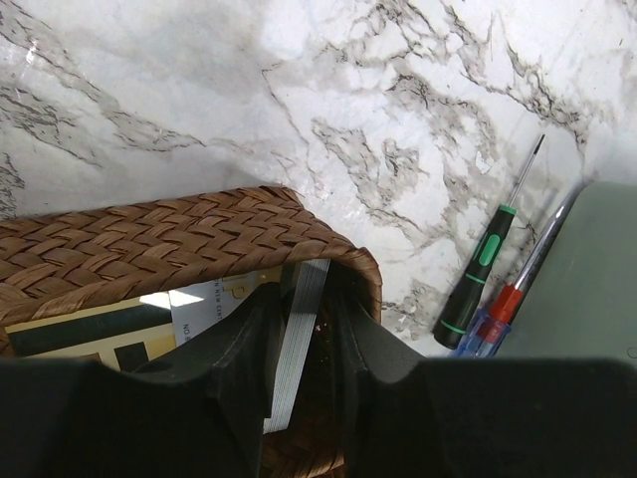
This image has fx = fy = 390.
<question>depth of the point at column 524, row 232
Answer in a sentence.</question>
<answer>The camera sees the point at column 524, row 232 at a depth of 10.7 inches.</answer>
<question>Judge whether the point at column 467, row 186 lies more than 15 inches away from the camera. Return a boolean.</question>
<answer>False</answer>
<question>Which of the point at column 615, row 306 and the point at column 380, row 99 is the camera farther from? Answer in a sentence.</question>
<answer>In this photo, of the point at column 615, row 306 and the point at column 380, row 99, the more distant one is the point at column 615, row 306.</answer>
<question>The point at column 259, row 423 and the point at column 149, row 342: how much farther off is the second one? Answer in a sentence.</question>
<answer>The range offset of the point at column 149, row 342 beyond the point at column 259, row 423 is 3.0 inches.</answer>
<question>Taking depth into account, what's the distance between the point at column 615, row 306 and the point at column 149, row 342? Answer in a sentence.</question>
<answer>The straight-line distance between the point at column 615, row 306 and the point at column 149, row 342 is 10.3 inches.</answer>
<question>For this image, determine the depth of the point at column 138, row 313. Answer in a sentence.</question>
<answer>The camera's distance to the point at column 138, row 313 comes out to 7.0 inches.</answer>
